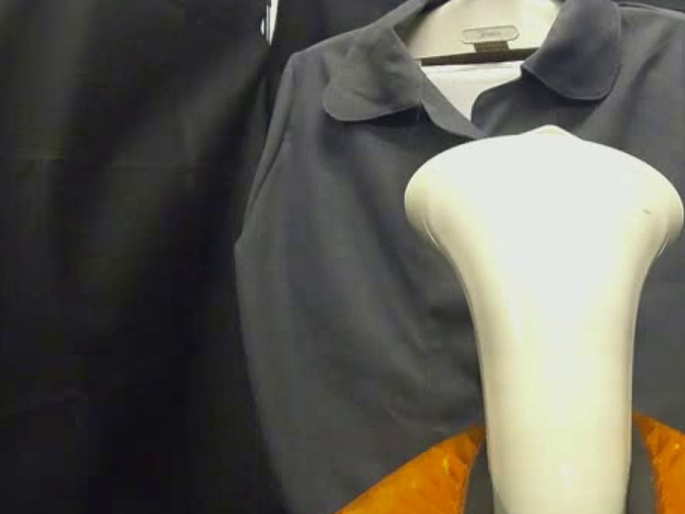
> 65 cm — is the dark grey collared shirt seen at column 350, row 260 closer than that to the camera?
Yes
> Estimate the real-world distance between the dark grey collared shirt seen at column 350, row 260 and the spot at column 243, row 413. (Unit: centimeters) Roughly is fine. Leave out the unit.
80
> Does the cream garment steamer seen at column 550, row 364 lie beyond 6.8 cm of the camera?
Yes
